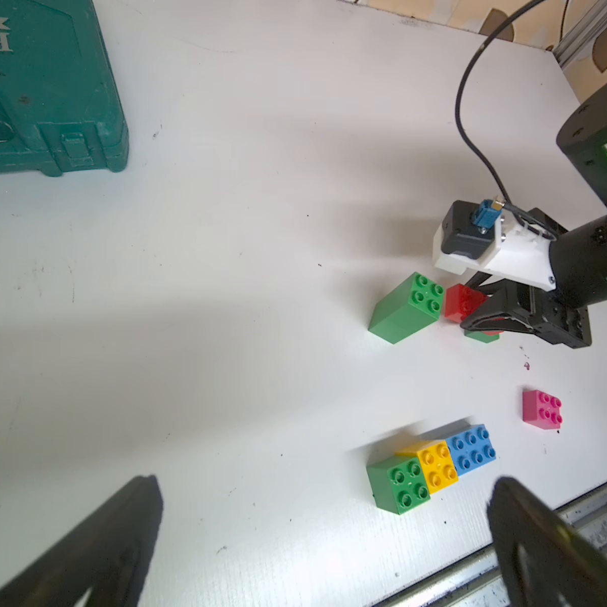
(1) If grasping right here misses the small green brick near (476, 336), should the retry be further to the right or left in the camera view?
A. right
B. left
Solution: A. right
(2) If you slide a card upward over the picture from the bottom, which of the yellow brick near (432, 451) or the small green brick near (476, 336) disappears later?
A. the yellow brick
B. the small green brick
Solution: B. the small green brick
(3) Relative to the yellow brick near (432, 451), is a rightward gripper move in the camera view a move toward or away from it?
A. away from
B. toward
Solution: B. toward
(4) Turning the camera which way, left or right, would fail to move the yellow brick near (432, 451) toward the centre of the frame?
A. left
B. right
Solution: A. left
